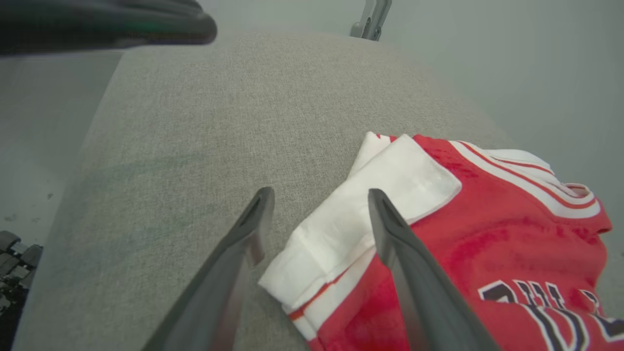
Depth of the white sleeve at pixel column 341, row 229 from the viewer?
5.1in
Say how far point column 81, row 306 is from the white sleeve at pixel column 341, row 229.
5.4in
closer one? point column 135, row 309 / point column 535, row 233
point column 135, row 309
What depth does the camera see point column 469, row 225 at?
5.6in
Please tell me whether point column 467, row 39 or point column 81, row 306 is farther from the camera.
point column 467, row 39
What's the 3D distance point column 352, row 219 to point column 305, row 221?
1.1in
